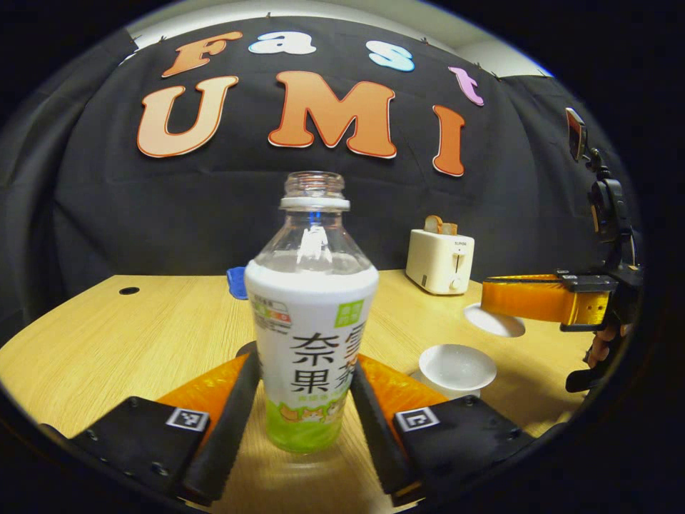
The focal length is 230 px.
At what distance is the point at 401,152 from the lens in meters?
0.594

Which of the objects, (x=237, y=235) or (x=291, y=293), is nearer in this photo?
(x=291, y=293)

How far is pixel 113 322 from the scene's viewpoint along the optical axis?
219mm

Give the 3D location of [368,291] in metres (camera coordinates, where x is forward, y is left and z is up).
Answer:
(0.095, -0.011, -0.016)

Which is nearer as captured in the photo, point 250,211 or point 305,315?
point 305,315

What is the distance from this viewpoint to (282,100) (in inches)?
17.48

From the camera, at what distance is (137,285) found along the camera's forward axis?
0.379 metres

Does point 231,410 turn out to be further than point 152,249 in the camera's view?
No

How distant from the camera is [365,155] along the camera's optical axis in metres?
0.557

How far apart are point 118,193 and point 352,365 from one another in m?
0.689

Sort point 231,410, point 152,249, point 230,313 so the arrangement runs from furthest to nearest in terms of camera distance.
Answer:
1. point 152,249
2. point 230,313
3. point 231,410

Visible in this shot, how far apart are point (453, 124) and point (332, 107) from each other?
1.457ft

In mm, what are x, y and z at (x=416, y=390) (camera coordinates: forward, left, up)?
(95, -42, -77)

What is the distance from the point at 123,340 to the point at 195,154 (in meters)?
0.486

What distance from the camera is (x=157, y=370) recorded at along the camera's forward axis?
0.166 metres

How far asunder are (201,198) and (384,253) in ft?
1.741

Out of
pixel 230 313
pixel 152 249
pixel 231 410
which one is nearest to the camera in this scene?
pixel 231 410

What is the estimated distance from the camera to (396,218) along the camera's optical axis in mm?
650

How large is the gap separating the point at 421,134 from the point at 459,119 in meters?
0.217

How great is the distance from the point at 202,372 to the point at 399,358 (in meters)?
0.245

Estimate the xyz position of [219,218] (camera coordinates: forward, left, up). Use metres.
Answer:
(0.488, 0.294, 0.108)

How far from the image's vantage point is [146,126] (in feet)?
1.120

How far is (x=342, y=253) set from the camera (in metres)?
0.098
